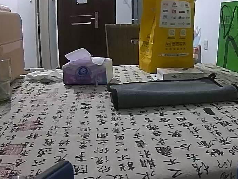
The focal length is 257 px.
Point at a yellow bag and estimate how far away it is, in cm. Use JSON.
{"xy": [167, 29], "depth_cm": 83.5}
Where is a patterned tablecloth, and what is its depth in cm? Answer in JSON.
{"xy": [122, 142], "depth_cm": 38.5}
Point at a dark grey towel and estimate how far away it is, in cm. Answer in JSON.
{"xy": [175, 94], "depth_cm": 54.5}
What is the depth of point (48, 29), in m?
4.176
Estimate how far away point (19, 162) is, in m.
0.311
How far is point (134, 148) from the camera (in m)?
0.362
